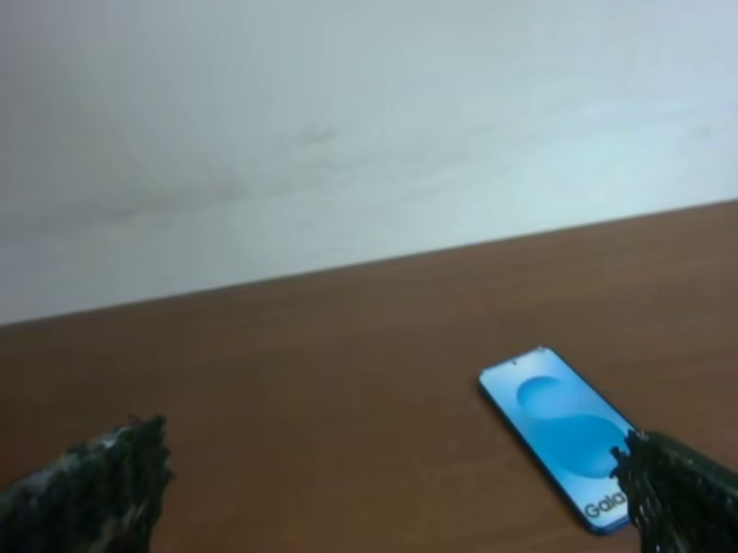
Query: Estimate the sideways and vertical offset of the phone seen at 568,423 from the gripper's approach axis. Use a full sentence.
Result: Move the gripper 12.3 centimeters to the right and 19.2 centimeters down.
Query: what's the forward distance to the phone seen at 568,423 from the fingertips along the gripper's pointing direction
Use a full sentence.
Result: The axial distance from the jaws to the phone seen at 568,423 is 21.9 centimeters.
